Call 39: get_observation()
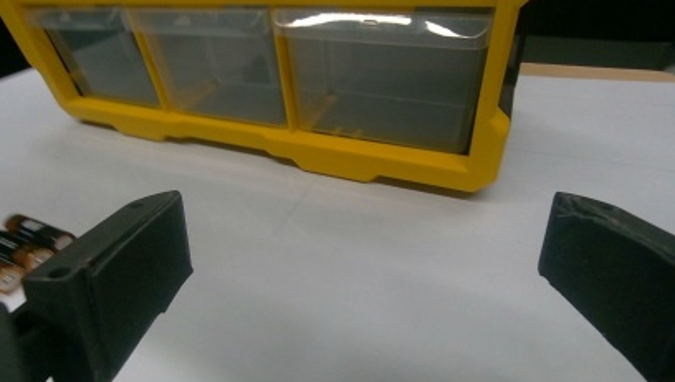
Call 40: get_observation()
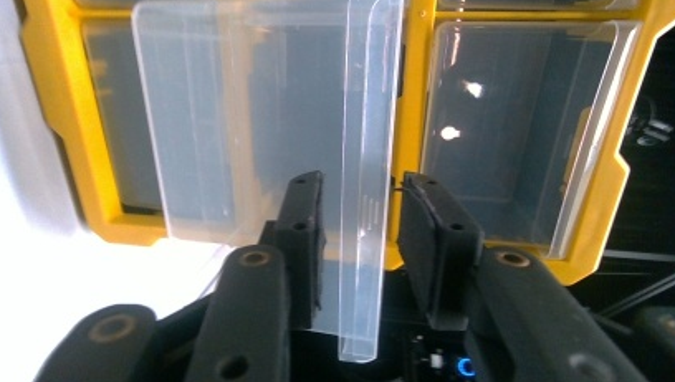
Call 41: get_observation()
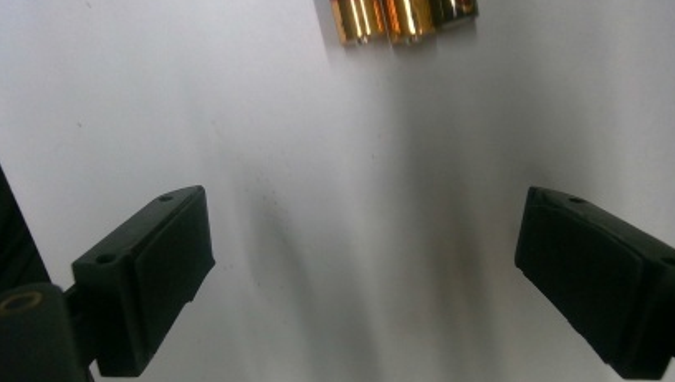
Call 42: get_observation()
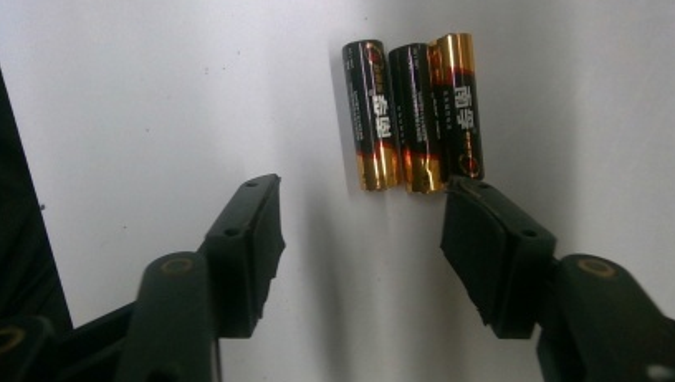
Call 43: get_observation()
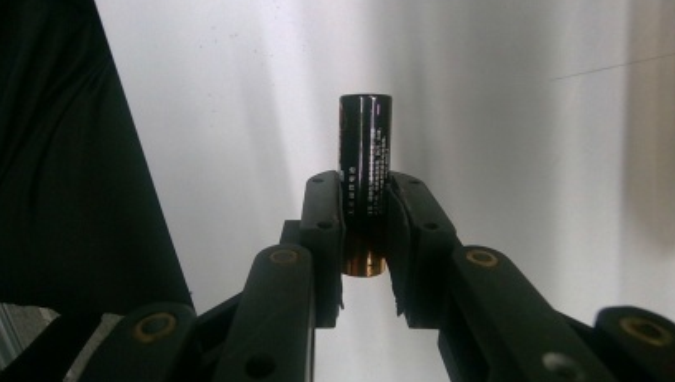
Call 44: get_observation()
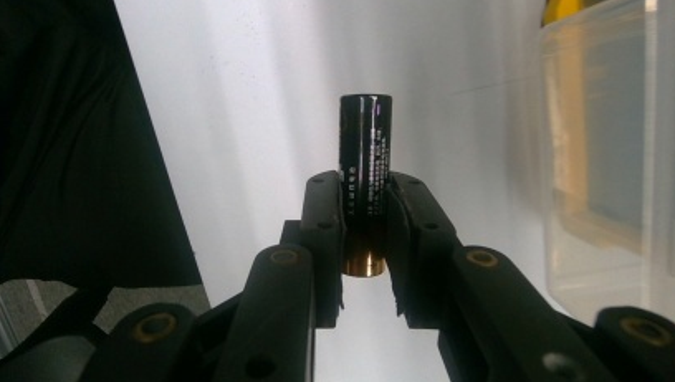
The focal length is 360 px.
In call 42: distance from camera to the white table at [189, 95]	128 millimetres
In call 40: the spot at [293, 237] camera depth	79 millimetres
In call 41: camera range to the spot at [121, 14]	112 millimetres
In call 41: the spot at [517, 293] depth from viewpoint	138 millimetres
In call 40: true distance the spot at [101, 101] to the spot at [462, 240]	220 millimetres
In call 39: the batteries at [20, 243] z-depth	201 millimetres
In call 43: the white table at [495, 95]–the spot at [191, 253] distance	182 millimetres
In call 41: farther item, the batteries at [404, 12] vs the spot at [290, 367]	The spot at [290, 367]
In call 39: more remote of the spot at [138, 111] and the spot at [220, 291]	The spot at [138, 111]
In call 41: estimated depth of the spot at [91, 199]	120 millimetres
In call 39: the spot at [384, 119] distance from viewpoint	222 millimetres
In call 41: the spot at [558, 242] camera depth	83 millimetres
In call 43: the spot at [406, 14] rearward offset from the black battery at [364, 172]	69 millimetres
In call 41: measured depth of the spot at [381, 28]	111 millimetres
